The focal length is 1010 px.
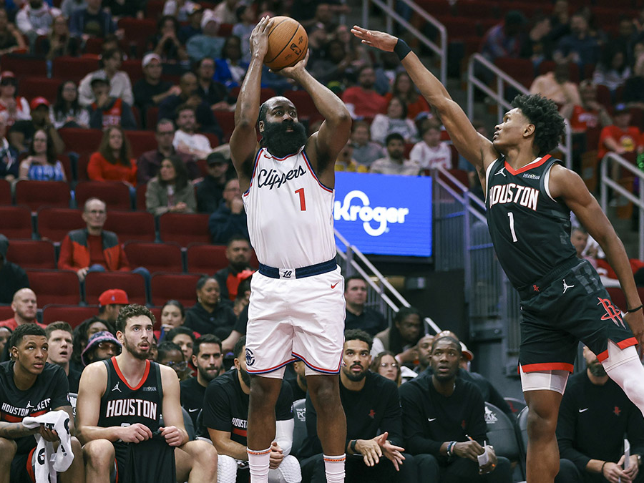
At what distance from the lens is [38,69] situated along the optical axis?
46.6 ft

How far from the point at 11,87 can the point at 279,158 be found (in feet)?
27.1

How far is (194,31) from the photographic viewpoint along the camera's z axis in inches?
611

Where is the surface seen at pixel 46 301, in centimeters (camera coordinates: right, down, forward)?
(-284, 62, 1041)

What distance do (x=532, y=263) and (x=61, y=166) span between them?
329 inches

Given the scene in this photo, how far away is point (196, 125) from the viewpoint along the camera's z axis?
44.4 ft

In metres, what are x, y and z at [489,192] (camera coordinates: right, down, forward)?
(0.87, -0.26, 5.29)

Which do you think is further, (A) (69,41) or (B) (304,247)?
(A) (69,41)

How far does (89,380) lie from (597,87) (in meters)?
11.7

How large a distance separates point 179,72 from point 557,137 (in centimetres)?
1020

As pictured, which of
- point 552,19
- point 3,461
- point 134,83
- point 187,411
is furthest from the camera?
point 552,19

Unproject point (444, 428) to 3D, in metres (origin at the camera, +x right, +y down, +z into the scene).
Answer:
(1.00, 1.53, 8.32)

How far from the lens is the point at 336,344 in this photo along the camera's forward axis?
18.3 feet

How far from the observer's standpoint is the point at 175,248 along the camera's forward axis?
11356mm

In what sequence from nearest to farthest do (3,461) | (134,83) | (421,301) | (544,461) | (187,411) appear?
(544,461) < (3,461) < (187,411) < (421,301) < (134,83)

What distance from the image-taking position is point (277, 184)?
5617 mm

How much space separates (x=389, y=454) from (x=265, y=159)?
2.91m

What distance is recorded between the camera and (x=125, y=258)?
1105cm

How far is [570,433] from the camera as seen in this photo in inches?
320

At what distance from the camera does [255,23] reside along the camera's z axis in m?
15.8

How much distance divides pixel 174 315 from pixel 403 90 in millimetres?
6938

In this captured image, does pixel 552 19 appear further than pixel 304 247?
Yes

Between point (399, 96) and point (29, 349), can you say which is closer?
point (29, 349)
